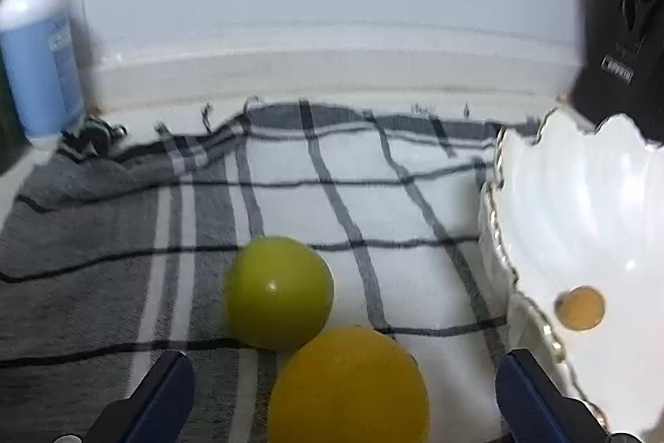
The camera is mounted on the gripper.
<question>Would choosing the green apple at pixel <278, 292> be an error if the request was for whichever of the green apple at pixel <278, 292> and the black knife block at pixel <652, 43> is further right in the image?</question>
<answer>yes</answer>
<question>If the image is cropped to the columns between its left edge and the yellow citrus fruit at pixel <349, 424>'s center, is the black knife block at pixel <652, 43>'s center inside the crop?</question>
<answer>no</answer>
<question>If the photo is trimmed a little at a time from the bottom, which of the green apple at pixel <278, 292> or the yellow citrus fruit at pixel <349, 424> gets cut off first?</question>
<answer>the yellow citrus fruit</answer>
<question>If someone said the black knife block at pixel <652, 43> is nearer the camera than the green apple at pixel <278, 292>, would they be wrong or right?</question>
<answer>wrong</answer>
